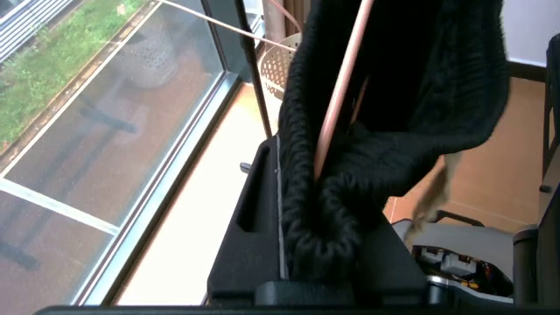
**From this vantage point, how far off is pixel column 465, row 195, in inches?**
About 46 in

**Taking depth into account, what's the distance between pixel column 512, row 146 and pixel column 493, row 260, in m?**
About 0.68 m

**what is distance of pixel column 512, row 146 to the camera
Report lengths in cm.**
About 126 cm

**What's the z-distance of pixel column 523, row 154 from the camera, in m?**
About 1.24 m

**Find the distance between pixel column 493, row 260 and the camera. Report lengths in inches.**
About 33 in

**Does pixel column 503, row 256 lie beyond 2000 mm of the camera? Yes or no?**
No

